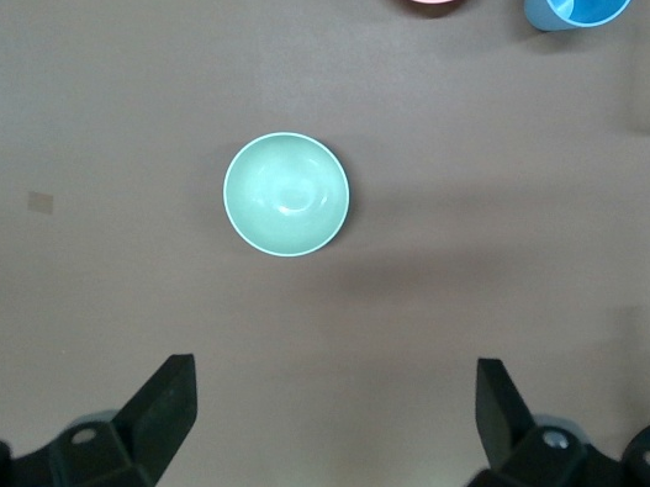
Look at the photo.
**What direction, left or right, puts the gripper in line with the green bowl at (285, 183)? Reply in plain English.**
To line up with the green bowl at (285, 183), the gripper must shift left.

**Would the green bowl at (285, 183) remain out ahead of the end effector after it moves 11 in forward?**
yes

